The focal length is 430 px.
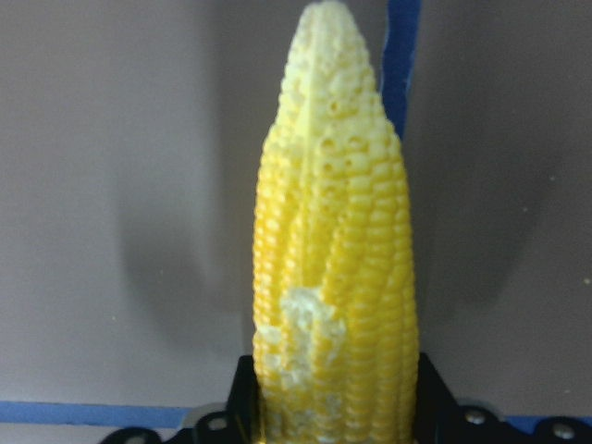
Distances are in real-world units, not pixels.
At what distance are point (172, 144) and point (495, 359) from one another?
0.470ft

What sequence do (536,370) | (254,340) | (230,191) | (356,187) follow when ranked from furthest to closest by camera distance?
(536,370) > (230,191) > (254,340) > (356,187)

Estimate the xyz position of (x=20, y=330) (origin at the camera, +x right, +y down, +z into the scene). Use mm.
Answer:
(-101, 39, 155)

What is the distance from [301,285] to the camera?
10.7 cm

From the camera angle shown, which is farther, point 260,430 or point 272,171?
point 260,430

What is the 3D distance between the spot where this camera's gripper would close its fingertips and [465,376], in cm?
5.4

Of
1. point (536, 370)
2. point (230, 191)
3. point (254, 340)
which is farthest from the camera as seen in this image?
point (536, 370)

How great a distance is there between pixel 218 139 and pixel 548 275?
12.7cm

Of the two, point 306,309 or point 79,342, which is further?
point 79,342

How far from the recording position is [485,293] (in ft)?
0.518

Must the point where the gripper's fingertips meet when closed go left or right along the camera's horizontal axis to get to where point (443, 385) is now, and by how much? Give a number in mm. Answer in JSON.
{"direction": "right", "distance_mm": 31}

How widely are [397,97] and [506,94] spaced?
0.035 m

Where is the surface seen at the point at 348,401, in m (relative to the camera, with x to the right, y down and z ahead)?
(0.013, 0.047, 0.114)

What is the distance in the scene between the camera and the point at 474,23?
0.431 ft

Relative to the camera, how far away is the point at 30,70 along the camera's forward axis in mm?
131

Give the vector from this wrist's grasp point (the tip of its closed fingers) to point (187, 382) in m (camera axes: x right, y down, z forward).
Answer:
(-0.055, 0.003, 0.004)

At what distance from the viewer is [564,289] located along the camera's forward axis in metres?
0.158

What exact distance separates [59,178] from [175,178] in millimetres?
37

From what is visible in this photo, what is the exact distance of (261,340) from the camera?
119mm

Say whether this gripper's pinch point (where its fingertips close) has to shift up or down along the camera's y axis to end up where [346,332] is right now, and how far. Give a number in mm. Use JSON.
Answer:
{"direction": "up", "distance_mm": 30}

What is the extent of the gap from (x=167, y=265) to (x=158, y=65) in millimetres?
66

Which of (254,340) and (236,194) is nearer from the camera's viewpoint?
(254,340)

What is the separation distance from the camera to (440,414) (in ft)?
0.387

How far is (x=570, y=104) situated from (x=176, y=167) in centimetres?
13.0

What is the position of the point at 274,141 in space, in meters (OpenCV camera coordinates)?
(-0.006, -0.020, 0.104)

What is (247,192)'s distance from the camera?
145mm

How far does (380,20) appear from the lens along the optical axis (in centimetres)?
13.0
